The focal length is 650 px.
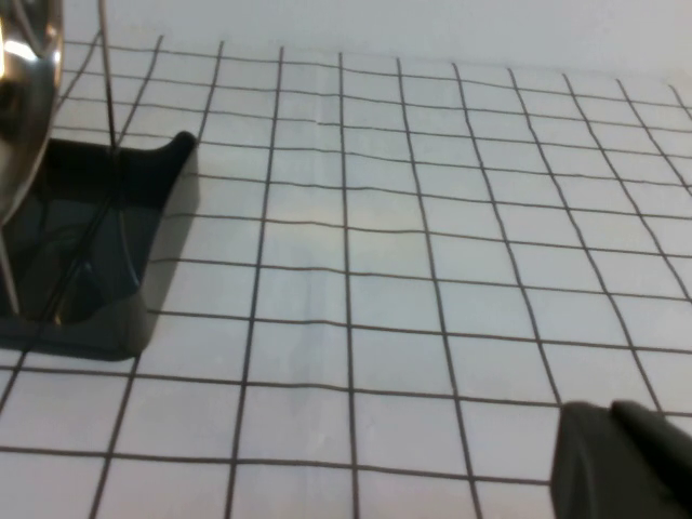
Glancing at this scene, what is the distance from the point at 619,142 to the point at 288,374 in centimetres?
34.8

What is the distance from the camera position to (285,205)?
0.40m

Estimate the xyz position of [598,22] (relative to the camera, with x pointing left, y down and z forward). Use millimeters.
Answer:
(-218, -216, 567)

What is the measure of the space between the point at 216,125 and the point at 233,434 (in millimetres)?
249

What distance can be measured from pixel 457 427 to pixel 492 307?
0.08 metres

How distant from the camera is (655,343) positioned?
35.1 centimetres

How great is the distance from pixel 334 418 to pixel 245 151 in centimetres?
21.6

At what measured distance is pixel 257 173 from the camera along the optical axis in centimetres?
42.1

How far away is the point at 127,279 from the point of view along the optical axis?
0.34m

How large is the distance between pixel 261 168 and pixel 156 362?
0.17 metres

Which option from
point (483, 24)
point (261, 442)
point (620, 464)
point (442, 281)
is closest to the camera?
point (620, 464)

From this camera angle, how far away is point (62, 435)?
0.27 m

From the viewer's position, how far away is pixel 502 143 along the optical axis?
48.7cm

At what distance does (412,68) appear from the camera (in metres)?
0.56

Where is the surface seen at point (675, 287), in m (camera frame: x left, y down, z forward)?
(-0.195, 0.008, 0.389)

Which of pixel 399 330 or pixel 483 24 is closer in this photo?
pixel 399 330

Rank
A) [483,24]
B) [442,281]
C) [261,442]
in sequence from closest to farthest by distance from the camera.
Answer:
[261,442] → [442,281] → [483,24]

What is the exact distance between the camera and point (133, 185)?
39.0 centimetres

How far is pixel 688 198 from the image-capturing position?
18.24 inches

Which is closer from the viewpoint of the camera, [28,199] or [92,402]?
[92,402]

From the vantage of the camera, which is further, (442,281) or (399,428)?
(442,281)

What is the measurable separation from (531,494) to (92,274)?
9.20 inches

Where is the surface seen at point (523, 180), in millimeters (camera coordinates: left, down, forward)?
(-124, -65, 454)
